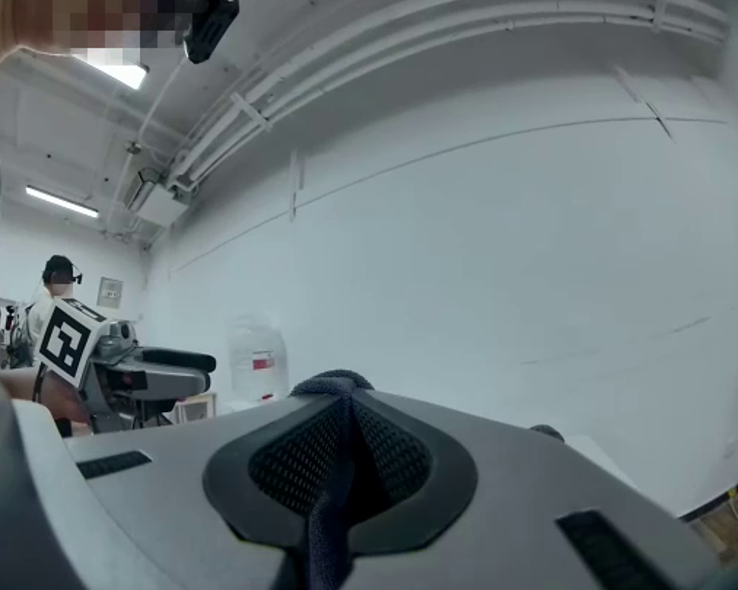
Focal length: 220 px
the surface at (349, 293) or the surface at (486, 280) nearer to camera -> surface at (486, 280)
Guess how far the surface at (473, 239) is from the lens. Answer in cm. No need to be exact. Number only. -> 94
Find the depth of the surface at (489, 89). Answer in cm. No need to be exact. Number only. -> 97
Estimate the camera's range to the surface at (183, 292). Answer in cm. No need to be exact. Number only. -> 219
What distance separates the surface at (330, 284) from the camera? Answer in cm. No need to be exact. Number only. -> 124
